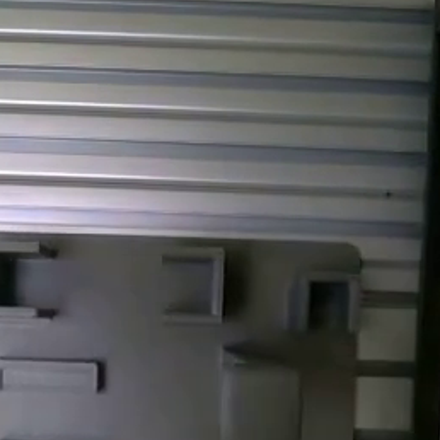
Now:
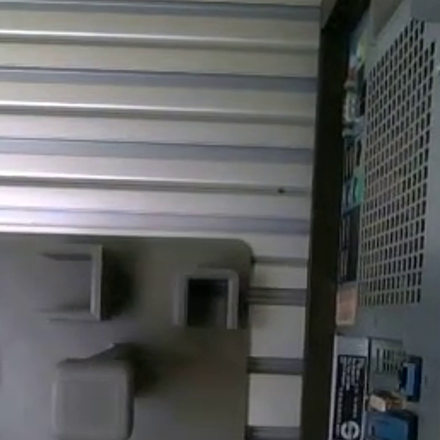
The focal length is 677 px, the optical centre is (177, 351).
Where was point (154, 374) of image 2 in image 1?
hidden
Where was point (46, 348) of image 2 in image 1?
[159, 351]
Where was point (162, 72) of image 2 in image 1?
[271, 75]
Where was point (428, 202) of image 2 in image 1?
out of view
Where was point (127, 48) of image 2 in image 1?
[236, 51]
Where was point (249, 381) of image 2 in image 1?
[357, 383]
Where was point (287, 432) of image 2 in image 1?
[394, 434]
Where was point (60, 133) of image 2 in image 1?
[168, 136]
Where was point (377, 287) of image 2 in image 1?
out of view
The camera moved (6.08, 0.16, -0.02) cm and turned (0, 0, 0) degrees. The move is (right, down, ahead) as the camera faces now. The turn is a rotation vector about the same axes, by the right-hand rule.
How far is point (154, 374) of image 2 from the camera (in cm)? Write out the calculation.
Match in image 1: hidden, so can't triangulate
Estimated depth: about 37.9 cm
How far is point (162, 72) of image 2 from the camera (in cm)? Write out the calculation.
Match in image 1: (271, 75)
Lens distortion: small
With the camera's turn undone = (271, 75) rotated by (0, 0, 0) degrees = (271, 75)
Disparity in x = 271 - 162 = 109 px
Pixels from centre = 271 - 177 = 94 px
Depth = (focal length * move right - pixels from centre * move ahead) / disparity = (677 * 6.08 - 94 * (-0.02)) / 109 = (4116.16 - (-1.88)) / 109 = 4118.04 / 109 = 37.8 cm
